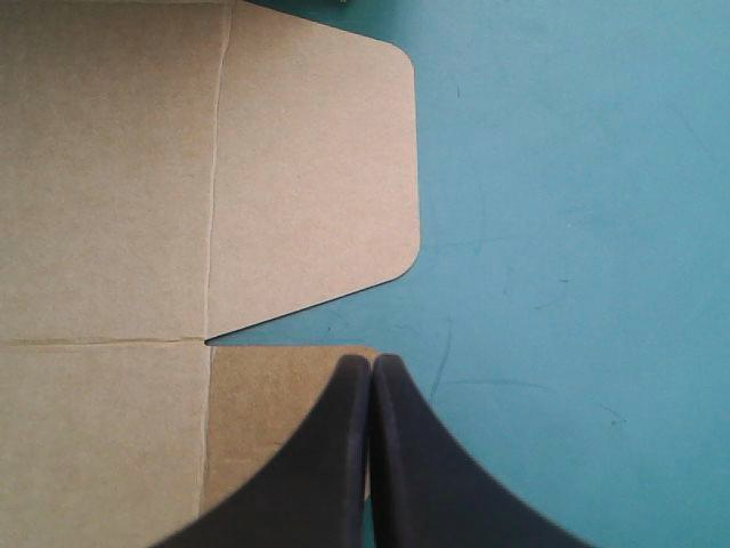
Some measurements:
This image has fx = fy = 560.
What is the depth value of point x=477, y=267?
approx. 26.3 cm
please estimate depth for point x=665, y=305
approx. 26.2 cm
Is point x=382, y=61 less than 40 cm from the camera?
yes
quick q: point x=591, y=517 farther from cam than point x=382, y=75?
no
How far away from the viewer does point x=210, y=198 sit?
approx. 26.7 cm
